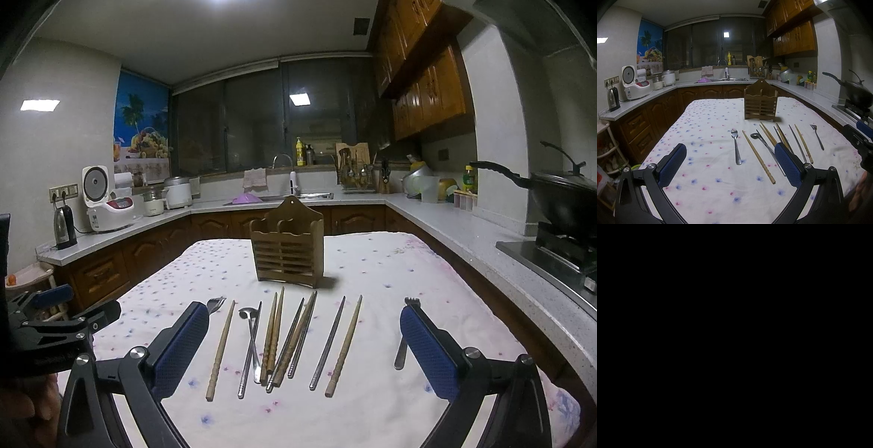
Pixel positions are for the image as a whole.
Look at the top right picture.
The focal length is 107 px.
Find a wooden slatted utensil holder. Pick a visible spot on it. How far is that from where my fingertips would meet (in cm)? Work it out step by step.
Where the fingertips would meet: at (729, 140), depth ≈ 13.1 cm
Wooden slatted utensil holder: at (760, 107), depth ≈ 44.7 cm
Forward = object depth − fingertip depth = 44.7 − 13.1 = 31.6 cm
Right of the fingertips ≈ 13.3 cm
Down from the fingertips ≈ -6.1 cm
Distance = √(forward² + right² + down²) = √(31.6² + 13.3² + (-6.1)²) = 34.8 cm
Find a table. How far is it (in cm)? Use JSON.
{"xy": [707, 120], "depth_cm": 48.0}
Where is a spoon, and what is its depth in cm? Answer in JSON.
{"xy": [756, 136], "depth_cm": 35.8}
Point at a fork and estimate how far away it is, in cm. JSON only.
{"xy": [736, 146], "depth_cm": 31.5}
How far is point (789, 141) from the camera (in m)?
0.31
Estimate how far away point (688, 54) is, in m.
1.88
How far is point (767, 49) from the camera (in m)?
1.77
